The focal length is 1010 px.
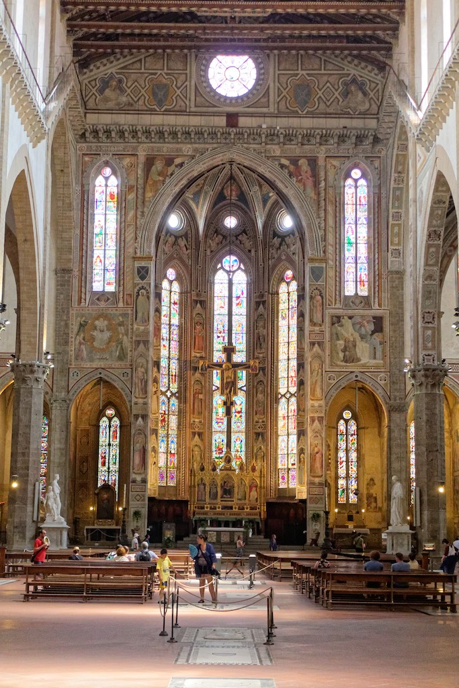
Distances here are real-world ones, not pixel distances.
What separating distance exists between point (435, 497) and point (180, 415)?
16851 mm

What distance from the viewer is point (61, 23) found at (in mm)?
34375

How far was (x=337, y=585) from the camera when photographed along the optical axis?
18.8 metres

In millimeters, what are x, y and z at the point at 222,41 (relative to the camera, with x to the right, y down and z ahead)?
(-275, -11282, 37562)

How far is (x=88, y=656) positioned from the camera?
36.9 feet

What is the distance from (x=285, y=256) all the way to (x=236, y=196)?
138 inches

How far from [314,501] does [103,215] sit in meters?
13.6

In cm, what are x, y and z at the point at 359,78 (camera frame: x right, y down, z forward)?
(510, -1043, 3966)

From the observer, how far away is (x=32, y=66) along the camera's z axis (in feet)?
95.7

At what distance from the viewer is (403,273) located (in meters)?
38.6

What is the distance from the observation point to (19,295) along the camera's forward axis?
3050 cm

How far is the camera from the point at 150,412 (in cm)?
3906

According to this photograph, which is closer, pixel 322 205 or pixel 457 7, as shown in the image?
pixel 457 7

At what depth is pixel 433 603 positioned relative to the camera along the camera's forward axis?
17.9 metres

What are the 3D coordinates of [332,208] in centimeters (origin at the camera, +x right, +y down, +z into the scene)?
(400, -527, 3922)

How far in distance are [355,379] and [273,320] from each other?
7.66m

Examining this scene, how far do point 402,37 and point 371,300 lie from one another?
9.76 metres

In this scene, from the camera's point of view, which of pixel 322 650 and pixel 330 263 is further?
pixel 330 263

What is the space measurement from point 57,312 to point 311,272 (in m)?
9.82

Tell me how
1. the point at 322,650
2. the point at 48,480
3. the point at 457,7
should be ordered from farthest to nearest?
the point at 48,480, the point at 457,7, the point at 322,650

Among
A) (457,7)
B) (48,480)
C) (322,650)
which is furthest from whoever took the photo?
(48,480)

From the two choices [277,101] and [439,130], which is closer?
[439,130]

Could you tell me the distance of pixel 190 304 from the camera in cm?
4531
